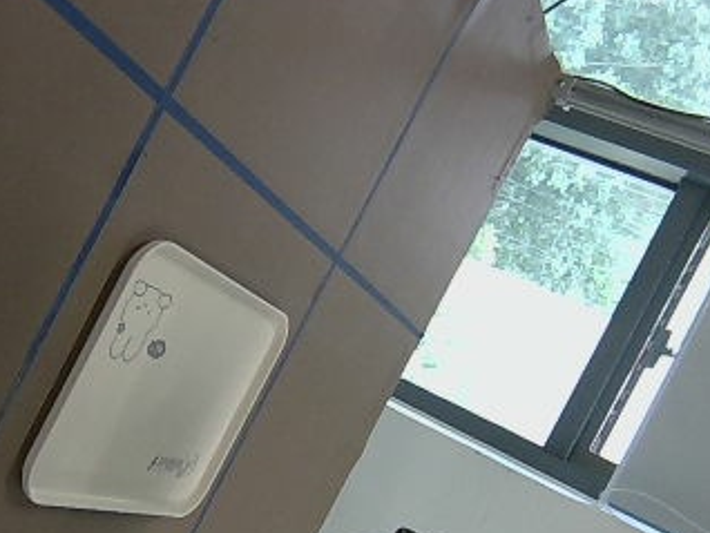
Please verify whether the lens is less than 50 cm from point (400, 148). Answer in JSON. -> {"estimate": false}
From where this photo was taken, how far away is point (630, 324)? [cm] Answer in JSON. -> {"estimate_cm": 266.6}
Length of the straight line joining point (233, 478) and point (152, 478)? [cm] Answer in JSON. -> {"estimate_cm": 17.2}
